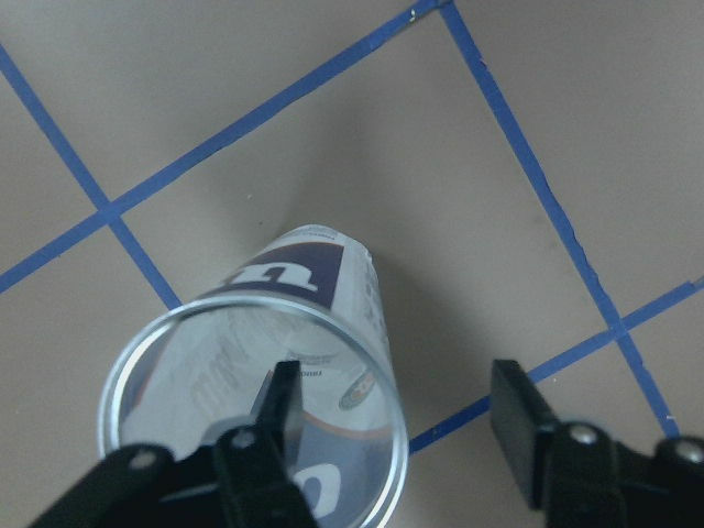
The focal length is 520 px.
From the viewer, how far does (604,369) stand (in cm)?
34.2

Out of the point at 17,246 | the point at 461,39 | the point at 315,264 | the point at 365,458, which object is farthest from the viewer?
the point at 17,246

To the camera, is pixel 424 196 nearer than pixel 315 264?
No

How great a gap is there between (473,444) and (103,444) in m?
0.261

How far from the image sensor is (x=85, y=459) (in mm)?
354

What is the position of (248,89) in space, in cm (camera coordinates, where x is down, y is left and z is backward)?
(-10.3, 6.8, -30.9)

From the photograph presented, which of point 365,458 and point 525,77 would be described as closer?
point 365,458

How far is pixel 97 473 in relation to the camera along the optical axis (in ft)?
0.321

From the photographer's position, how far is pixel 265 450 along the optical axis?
0.107 m

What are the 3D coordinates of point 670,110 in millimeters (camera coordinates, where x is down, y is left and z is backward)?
(-92, -188, -312)

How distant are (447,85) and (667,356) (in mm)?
230

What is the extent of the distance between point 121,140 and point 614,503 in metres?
0.319

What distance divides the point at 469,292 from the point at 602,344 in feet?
0.316

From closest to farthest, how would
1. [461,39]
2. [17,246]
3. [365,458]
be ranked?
1. [365,458]
2. [461,39]
3. [17,246]

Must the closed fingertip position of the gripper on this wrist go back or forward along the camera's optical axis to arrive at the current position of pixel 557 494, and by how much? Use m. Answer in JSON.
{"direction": "back", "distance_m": 0.076}

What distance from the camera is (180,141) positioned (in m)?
0.314

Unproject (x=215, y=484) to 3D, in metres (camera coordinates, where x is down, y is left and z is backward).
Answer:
(0.042, 0.028, -0.098)

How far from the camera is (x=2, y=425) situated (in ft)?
1.143

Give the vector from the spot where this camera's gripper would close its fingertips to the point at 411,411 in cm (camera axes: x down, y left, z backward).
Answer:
(6.3, -2.3, -18.9)

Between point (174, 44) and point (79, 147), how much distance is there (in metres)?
0.086

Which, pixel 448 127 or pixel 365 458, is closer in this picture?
pixel 365 458

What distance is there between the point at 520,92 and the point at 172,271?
0.797 ft

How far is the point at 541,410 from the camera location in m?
0.121

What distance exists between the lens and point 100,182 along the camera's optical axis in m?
0.318

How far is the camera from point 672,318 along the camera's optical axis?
336 millimetres

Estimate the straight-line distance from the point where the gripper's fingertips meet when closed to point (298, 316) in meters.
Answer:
0.038

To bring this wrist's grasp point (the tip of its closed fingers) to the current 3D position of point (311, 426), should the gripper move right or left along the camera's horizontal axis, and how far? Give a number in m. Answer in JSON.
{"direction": "left", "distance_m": 0.031}
